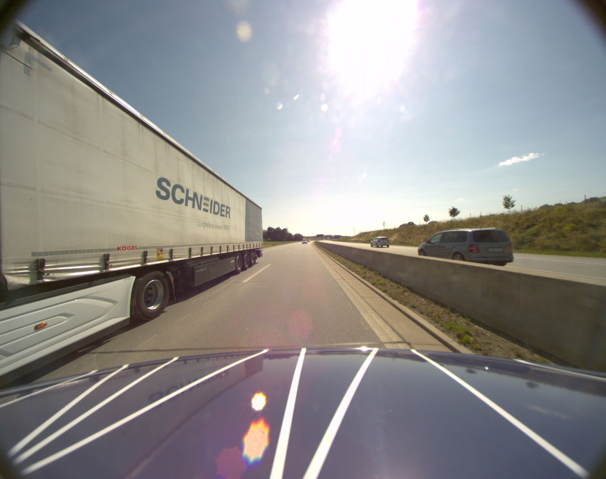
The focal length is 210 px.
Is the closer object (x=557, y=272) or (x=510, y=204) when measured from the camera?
(x=557, y=272)

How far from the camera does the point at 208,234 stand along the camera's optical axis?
6.75 m

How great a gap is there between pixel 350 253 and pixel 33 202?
1358 centimetres

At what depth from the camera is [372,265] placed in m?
9.40

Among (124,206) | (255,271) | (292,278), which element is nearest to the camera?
(124,206)

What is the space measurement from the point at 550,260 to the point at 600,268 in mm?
757

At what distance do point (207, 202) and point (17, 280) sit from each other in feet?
16.0

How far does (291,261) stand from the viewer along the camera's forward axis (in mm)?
16212

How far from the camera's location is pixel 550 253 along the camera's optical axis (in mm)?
5425

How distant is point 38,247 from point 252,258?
10.3 metres

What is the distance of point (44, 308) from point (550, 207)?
31.7 metres

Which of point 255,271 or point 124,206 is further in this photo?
point 255,271

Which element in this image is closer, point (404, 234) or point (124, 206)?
point (124, 206)

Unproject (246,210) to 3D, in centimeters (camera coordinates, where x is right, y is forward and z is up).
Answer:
(-311, 1152, 167)

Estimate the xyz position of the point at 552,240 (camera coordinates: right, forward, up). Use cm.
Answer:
(768, 657, 4)

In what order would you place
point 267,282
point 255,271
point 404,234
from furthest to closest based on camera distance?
point 404,234 → point 255,271 → point 267,282

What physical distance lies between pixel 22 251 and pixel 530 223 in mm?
30996

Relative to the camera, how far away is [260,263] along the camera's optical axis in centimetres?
1583

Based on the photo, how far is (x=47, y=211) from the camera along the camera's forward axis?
2.58 m

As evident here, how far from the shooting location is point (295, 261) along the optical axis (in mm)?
15713

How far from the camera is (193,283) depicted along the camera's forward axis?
19.9 feet

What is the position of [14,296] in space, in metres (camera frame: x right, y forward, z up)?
(-3.16, 2.32, -0.60)

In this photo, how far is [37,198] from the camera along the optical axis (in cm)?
249
